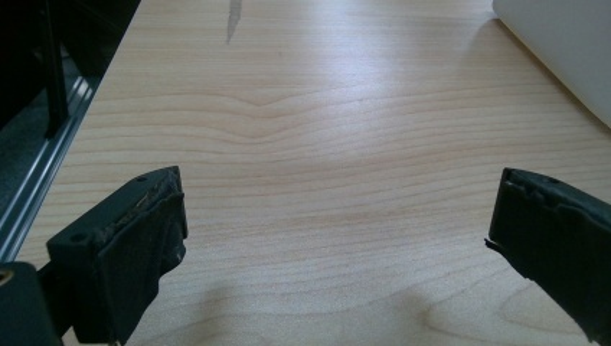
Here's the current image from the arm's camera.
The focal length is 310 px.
Of the two, the point at (595, 111) and the point at (146, 208), which one is farther back?
point at (595, 111)
Which is nearer to the camera, would you say: the point at (333, 297) or the point at (479, 172)?
point at (333, 297)
Depth of the point at (520, 80) from the viewer? [centimeters] Number only.
19.7
Could you tell me how far apart the point at (479, 172) and the point at (146, 208) really are? [centimeters] Number only.
14.2
